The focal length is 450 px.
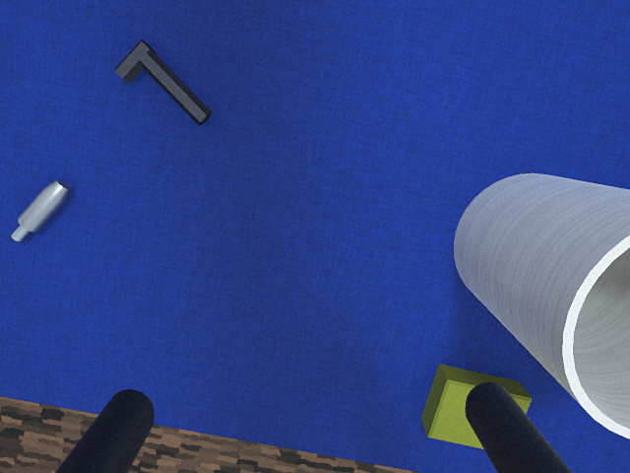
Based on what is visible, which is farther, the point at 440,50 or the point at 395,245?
the point at 395,245

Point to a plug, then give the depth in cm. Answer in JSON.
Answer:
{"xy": [41, 209], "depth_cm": 22.1}

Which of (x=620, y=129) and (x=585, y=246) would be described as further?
(x=620, y=129)

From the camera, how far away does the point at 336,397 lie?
255mm

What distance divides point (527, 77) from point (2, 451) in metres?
1.417

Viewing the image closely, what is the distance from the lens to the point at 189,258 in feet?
0.778

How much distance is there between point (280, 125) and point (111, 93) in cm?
8.4

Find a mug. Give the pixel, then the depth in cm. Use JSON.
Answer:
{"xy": [548, 276], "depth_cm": 14.2}

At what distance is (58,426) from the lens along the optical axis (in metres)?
1.107

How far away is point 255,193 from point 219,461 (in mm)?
1097

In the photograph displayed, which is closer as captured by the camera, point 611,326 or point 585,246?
point 585,246

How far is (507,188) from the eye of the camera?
0.686ft

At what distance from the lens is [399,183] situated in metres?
0.227

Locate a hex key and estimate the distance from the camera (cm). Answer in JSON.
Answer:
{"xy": [163, 79], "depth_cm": 20.9}

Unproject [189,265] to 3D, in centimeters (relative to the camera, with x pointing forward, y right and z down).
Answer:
(23.8, -6.7, 1.6)

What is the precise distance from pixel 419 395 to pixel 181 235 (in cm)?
16.1

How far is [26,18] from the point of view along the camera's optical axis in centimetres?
21.1

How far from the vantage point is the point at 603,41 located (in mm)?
212

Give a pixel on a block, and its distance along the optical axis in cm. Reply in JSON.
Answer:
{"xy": [451, 403], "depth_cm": 23.4}

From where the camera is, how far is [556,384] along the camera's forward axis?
25.3 cm

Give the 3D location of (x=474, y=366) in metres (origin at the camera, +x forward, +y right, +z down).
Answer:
(0.250, 0.090, 0.073)
